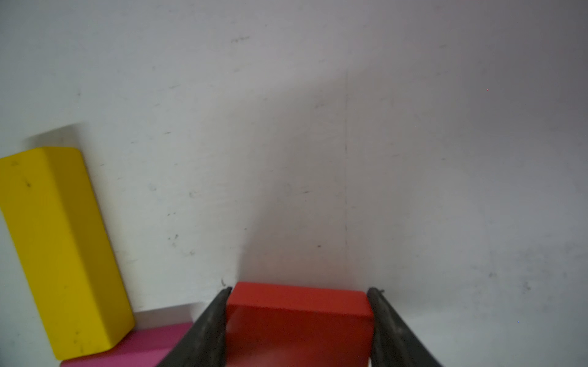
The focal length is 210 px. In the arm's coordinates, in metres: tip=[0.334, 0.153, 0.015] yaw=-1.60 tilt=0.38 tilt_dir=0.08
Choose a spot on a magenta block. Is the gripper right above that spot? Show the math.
Magenta block: at (143, 344)
Going straight down, the gripper lands at: (304, 301)
Gap right in the picture ≈ -0.076 m
Gap up in the picture ≈ -0.022 m
Picture right, in the arm's axes = (cos(yaw), sin(yaw)) = (cos(-1.60), sin(-1.60)) = (-0.029, -1.000)
Picture up, in the arm's axes = (-sin(yaw), cos(yaw)) = (1.000, -0.029)
Move = gap right × picture right + gap up × picture up = -0.076 × (-0.029, -1.000) + (-0.022) × (1.000, -0.029) = (-0.020, 0.077) m
Goal = tip + move = (0.334, 0.153) + (-0.020, 0.077) = (0.314, 0.230) m
Distance to move = √((-0.020)² + 0.077²) = 0.080 m
Lined up (within 0.02 m)? 0.080 ≥ 0.02, so no
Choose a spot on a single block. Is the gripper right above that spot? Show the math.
Single block: at (299, 317)
Going straight down, the gripper lands at: (304, 301)
Gap right in the picture ≈ -0.002 m
Gap up in the picture ≈ 0.004 m
Picture right, in the arm's axes = (cos(yaw), sin(yaw)) = (cos(-1.60), sin(-1.60)) = (-0.029, -1.000)
Picture up, in the arm's axes = (-sin(yaw), cos(yaw)) = (1.000, -0.029)
Move = gap right × picture right + gap up × picture up = -0.002 × (-0.029, -1.000) + 0.004 × (1.000, -0.029) = (0.004, 0.002) m
Goal = tip + move = (0.334, 0.153) + (0.004, 0.002) = (0.338, 0.155) m
Distance to move = √(0.004² + 0.002²) = 0.004 m
Lined up (within 0.02 m)? 0.004 < 0.02, so yes
